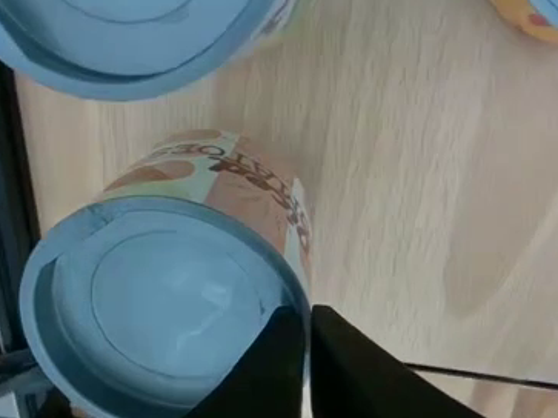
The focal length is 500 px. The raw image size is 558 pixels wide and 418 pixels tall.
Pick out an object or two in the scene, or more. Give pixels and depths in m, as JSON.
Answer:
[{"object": "blue-topped can", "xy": [162, 311], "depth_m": 0.117}]

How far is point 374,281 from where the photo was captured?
18.0cm

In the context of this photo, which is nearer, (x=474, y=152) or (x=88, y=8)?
(x=88, y=8)

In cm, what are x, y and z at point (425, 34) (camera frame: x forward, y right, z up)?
(15.4, 4.3, 5.2)

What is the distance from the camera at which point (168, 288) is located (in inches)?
4.50

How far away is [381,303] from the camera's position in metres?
0.18

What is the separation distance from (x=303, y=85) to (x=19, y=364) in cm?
20.1

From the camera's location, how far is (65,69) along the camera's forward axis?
0.09 m

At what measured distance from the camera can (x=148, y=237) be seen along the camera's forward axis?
4.33 inches

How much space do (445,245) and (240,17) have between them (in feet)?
0.39

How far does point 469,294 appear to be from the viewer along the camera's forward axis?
17.6 cm

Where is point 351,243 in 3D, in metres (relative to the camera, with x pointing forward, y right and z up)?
(0.177, 0.025, -0.012)

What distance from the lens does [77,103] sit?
212 millimetres

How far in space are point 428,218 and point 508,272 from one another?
3.3 centimetres

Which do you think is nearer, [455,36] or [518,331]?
[455,36]

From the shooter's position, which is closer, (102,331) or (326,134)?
(102,331)

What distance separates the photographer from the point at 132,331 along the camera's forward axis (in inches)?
4.69

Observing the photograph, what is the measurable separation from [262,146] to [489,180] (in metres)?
0.07
